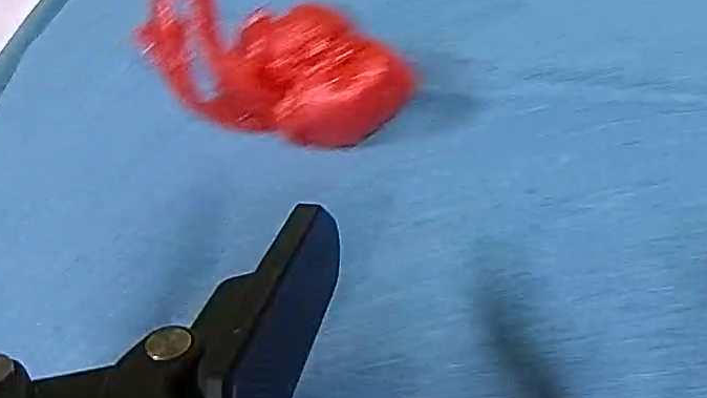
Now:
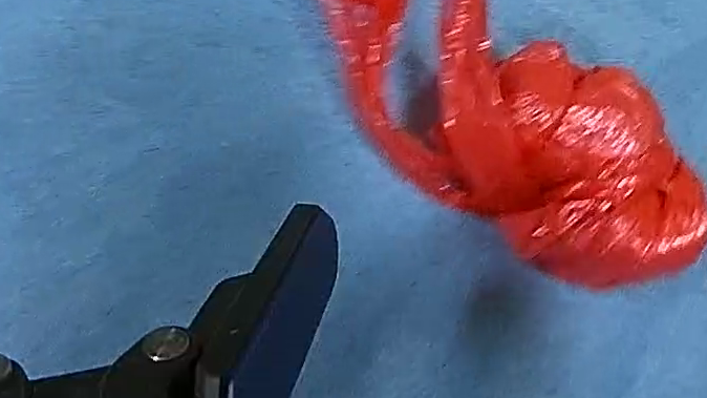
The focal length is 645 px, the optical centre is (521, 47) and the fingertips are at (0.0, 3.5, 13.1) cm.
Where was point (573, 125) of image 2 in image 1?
[282, 48]
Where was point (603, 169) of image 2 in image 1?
[310, 65]
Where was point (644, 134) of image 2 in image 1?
[331, 34]
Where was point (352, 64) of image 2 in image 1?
[169, 76]
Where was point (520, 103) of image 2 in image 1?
[251, 48]
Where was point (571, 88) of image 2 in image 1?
[277, 27]
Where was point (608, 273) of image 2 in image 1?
[339, 125]
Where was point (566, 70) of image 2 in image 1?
[272, 19]
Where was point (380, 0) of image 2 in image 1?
[168, 34]
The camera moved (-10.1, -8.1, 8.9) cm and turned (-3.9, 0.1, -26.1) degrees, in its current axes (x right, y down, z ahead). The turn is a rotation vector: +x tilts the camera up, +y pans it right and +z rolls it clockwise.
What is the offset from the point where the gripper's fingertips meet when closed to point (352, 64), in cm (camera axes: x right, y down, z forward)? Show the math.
Match in image 1: (169, 76)
Lens distortion: too large to triangulate
Depth ~ 17.2 cm
Right of the camera = (x - centre x) * depth / focal length = (352 - 521) * 17.2 / 645 = -4.5 cm
Down from the camera = (y - centre y) * depth / focal length = (64 - 47) * 17.2 / 645 = 0.5 cm
From the fingertips = (right, down, depth) - fingertips = (-4.5, 0.5, 17.2) - (0.0, 3.5, 13.1) = (-4.5, -3.0, 4.1) cm
Between the fingers? no
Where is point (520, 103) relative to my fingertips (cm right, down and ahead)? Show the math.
Match in image 1: (251, 48)
Lens distortion: too large to triangulate
Depth ~ 16.4 cm
Right of the camera = (x - centre x) * depth / focal length = (520 - 521) * 16.4 / 645 = 0.0 cm
Down from the camera = (y - centre y) * depth / focal length = (103 - 47) * 16.4 / 645 = 1.4 cm
From the fingertips = (right, down, depth) - fingertips = (0.0, 1.4, 16.4) - (0.0, 3.5, 13.1) = (0.0, -2.1, 3.3) cm
Between the fingers? no
